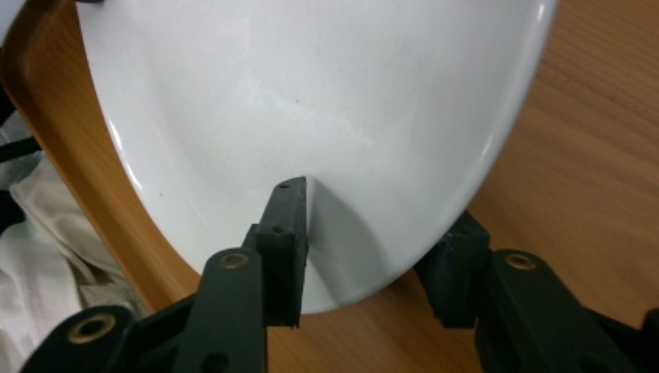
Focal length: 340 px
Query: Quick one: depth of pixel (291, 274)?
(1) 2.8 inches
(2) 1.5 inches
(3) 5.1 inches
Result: 1
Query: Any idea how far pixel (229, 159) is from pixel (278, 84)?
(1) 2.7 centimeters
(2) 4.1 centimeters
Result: 2
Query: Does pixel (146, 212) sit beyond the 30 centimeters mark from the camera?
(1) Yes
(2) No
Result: 2
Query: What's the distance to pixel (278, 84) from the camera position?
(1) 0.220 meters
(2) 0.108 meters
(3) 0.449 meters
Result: 2
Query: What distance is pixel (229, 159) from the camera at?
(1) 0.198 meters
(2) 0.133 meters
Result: 2
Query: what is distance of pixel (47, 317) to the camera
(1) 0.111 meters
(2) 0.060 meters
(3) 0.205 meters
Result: 3
